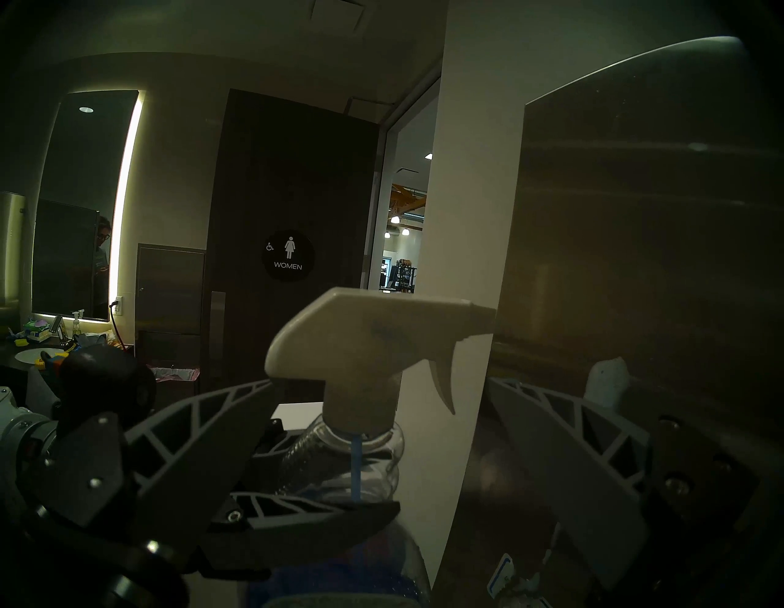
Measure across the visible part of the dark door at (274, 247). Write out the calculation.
Real size ~ 89.0 cm
Edge pixels: (207, 239), (362, 259)
Size in the image = sqrt((362 - 207)**2 + (259 - 239)**2) = 156 px
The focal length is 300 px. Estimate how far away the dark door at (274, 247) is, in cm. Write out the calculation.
Depth = focal length * real size / size in the image = 300 * 89.0 / 156 = 171.2 cm
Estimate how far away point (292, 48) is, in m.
1.481
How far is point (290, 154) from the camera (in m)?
1.620
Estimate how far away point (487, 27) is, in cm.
39.2
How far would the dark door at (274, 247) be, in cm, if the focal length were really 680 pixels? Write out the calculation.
Depth = focal length * real size / size in the image = 680 * 89.0 / 156 = 387.9 cm
